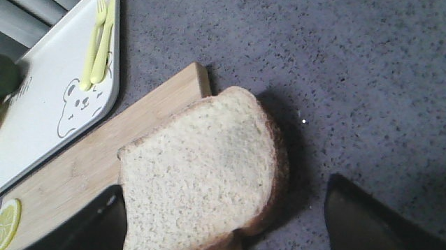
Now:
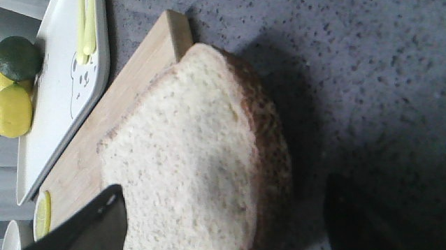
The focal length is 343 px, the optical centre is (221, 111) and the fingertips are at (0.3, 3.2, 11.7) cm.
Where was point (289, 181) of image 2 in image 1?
[288, 173]
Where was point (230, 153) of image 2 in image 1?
[254, 152]
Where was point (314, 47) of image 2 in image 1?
[304, 102]
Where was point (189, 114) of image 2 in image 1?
[221, 129]
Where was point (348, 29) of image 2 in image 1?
[326, 95]
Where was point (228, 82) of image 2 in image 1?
[256, 111]
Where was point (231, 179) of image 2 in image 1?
[253, 167]
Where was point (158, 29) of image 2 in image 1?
[186, 73]
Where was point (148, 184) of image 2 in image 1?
[176, 175]
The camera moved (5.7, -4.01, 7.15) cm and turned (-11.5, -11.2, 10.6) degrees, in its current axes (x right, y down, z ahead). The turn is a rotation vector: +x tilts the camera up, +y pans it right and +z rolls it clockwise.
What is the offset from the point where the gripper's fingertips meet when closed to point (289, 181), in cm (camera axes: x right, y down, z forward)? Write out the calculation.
Match in image 1: (288, 173)
Lens distortion: small
With the camera's turn undone = (288, 173) rotated by (11.5, 11.2, -10.6) degrees = (364, 85)
Shift in y = 85 - 181 = -96 px
Pixels from centre = 85 - 111 = -26 px
Depth = (focal length × move down - pixels from centre × move ahead) / shift = (343 × (-4.01) - (-26) × 7.15) / (-96) = (-1375.43 - (-185.9)) / (-96) = -1189.53 / (-96) = 12.4 cm
Right of the camera = (x - centre x) × depth / focal length = (289 - 221) × 12.4 / 343 = 2.5 cm
Down from the camera = (y - centre y) × depth / focal length = (181 - 111) × 12.4 / 343 = 2.5 cm
From the fingertips = (right, down, depth) - fingertips = (2.5, 2.5, 12.4) - (0.3, 3.2, 11.7) = (2.2, -0.7, 0.7) cm
Would closing now pinch that exact spot? maybe
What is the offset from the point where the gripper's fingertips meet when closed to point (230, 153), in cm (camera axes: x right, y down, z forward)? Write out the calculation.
Match in image 1: (254, 152)
Lens distortion: small
With the camera's turn undone = (254, 152) rotated by (11.5, 11.2, -10.6) degrees = (324, 70)
Shift in x = 324 - 230 = 94 px
Pixels from centre = 324 - 221 = 103 px
Depth = (focal length × move right - pixels from centre × move ahead) / shift = (343 × 5.7 - 103 × 7.15) / 94 = (1955.1 - 736.45) / 94 = 1218.65 / 94 = 13.0 cm
Right of the camera = (x - centre x) × depth / focal length = (230 - 221) × 13.0 / 343 = 0.3 cm
Down from the camera = (y - centre y) × depth / focal length = (153 - 111) × 13.0 / 343 = 1.6 cm
From the fingertips = (right, down, depth) - fingertips = (0.3, 1.6, 13.0) - (0.3, 3.2, 11.7) = (0.0, -1.6, 1.3) cm
Would closing now pinch that exact spot? no
